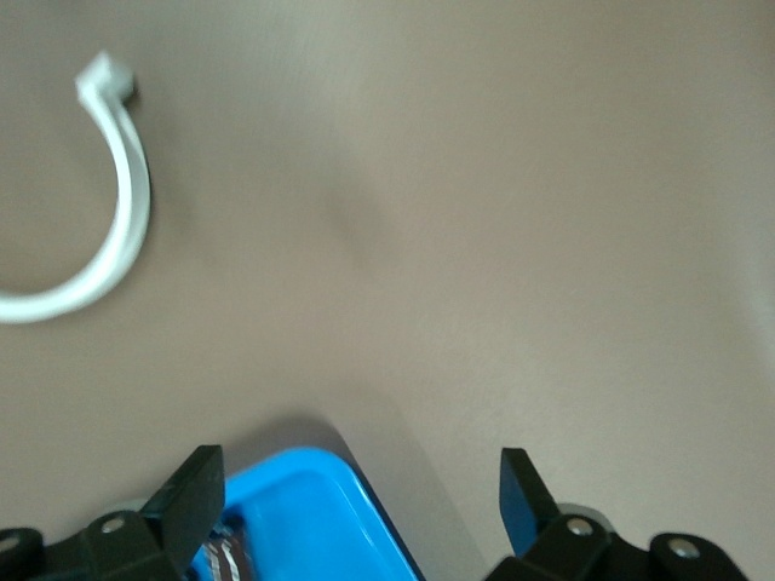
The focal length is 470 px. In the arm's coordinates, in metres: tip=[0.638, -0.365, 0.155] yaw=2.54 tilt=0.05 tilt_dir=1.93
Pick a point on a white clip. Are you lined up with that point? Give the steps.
White clip: at (133, 205)
Going straight down, the gripper lands at: (366, 358)
Offset right in the image ≈ -0.139 m
Offset up in the image ≈ 0.106 m
Image right, in the arm's axes = (cos(yaw), sin(yaw)) = (cos(2.54), sin(2.54)) = (-0.824, 0.566)
Image up, in the arm's axes = (-sin(yaw), cos(yaw)) = (-0.566, -0.824)
Move = offset right * image right + offset up * image up = -0.139 * (-0.824, 0.566) + 0.106 * (-0.566, -0.824) = (0.055, -0.166) m
New position = tip + move = (0.638, -0.365) + (0.055, -0.166) = (0.693, -0.531) m
Distance to move = sqrt(0.055^2 + (-0.166)^2) = 0.175 m
Lined up (within 0.02 m)? 0.175 >= 0.02, so no
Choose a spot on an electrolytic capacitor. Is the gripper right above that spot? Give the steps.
Electrolytic capacitor: at (224, 563)
Going straight down, the gripper lands at: (366, 358)
Offset right in the image ≈ -0.098 m
Offset up in the image ≈ -0.131 m
Image right, in the arm's axes = (cos(yaw), sin(yaw)) = (cos(2.54), sin(2.54)) = (-0.824, 0.566)
Image up, in the arm's axes = (-sin(yaw), cos(yaw)) = (-0.566, -0.824)
Move = offset right * image right + offset up * image up = -0.098 * (-0.824, 0.566) + (-0.131) * (-0.566, -0.824) = (0.155, 0.052) m
New position = tip + move = (0.638, -0.365) + (0.155, 0.052) = (0.793, -0.313) m
Distance to move = sqrt(0.155^2 + 0.052^2) = 0.163 m
Lined up (within 0.02 m)? 0.163 >= 0.02, so no
